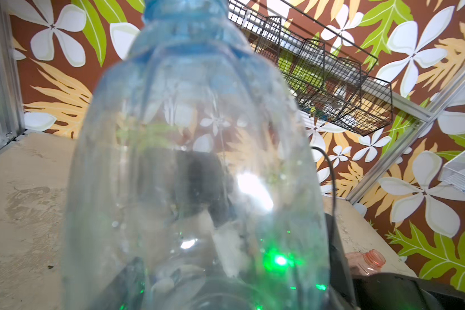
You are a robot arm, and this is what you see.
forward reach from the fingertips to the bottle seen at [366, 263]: 18 cm
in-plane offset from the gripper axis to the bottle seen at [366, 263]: 28 cm to the right, 24 cm down
